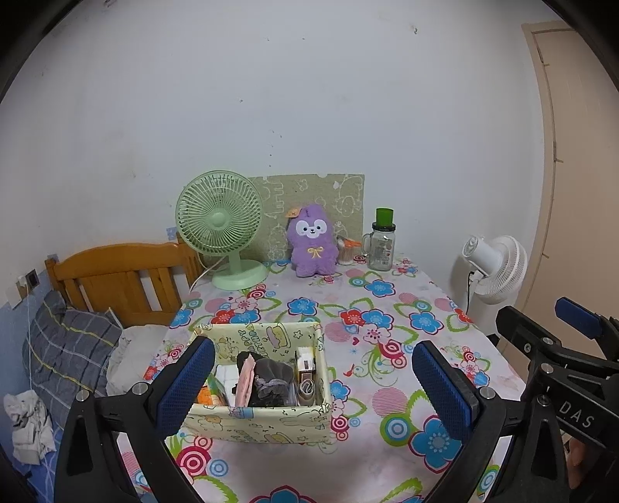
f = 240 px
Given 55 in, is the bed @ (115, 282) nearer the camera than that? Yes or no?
Yes
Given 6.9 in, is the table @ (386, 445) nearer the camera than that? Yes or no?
No
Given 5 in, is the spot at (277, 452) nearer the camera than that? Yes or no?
No
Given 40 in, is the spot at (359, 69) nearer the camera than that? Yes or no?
Yes
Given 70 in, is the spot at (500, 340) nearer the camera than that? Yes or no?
Yes
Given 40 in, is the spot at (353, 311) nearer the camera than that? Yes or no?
Yes
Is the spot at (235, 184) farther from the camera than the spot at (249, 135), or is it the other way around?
The spot at (249, 135)
